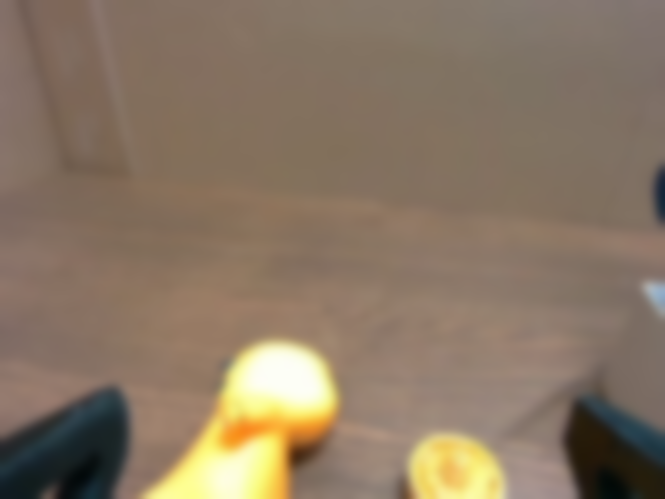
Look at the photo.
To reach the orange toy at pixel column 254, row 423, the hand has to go left.
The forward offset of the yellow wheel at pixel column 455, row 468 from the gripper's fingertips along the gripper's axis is 10.0 centimetres.
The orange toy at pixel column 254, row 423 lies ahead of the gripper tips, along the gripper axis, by 8.3 centimetres.
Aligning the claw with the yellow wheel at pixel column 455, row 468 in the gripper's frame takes 5.9 centimetres to the right and 14.5 centimetres down.
